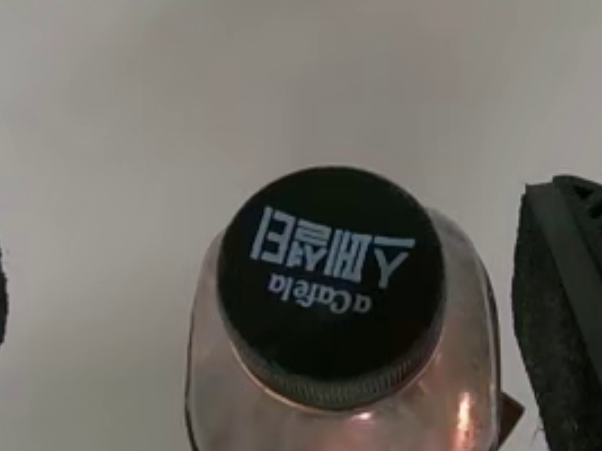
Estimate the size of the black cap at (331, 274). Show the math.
Physical size ≈ 4.1 cm
Edge pixels: (331, 167), (331, 409)
Size in the image = 409 - 167 = 242 px
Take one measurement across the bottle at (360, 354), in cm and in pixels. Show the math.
Physical size ≈ 6.3 cm
Edge pixels: (190, 354), (497, 354)
Size in the image = 497 - 190 = 307 px
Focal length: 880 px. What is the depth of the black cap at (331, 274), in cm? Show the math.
Distance = focal length * physical size / size in the image = 880 * 4.1 / 242 = 14.9 cm
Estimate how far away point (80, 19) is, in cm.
38.3
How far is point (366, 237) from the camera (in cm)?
14.9
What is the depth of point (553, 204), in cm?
11.4
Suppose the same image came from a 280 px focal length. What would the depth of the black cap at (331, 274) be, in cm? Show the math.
Distance = focal length * physical size / size in the image = 280 * 4.1 / 242 = 4.7 cm
